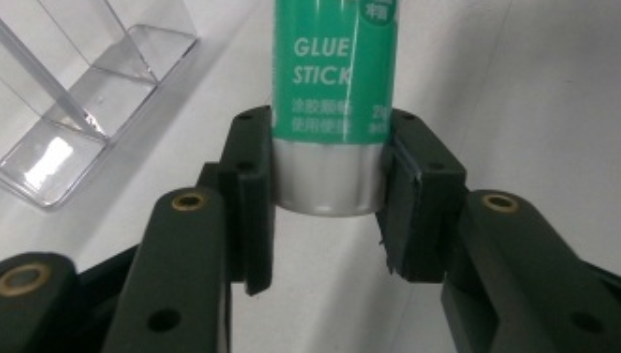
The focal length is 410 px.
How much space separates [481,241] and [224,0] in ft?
0.762

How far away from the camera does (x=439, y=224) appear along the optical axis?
8.5 cm

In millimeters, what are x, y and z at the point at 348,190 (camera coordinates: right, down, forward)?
(8, 3, 93)

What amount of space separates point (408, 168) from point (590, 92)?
12.8 cm

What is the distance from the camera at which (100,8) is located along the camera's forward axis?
0.173m

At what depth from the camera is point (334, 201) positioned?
93mm

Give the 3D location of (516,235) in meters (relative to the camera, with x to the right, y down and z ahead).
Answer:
(0.035, 0.010, 0.070)

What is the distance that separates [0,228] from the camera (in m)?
0.185

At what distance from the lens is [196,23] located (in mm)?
244

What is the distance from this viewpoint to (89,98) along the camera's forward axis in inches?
7.25

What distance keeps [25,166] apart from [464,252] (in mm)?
183

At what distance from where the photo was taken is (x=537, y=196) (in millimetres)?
148

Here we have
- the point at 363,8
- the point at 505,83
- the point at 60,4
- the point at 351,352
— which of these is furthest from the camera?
the point at 505,83

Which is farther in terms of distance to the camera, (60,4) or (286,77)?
(60,4)

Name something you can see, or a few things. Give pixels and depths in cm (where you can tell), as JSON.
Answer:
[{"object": "white counter", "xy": [573, 76], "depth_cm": 17.5}, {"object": "clear plastic box", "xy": [38, 68]}, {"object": "green glue stick", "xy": [338, 76], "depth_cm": 8.6}]

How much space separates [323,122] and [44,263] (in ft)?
0.190

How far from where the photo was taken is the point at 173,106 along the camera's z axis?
0.683 feet
